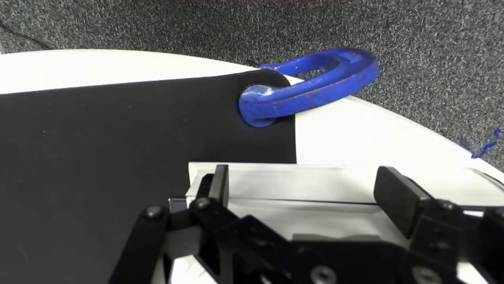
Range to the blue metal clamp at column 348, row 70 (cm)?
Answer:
16.5 cm.
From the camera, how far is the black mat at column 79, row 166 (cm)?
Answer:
21.3 cm.
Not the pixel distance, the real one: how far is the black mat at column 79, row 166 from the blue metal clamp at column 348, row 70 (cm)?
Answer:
21.0 cm.
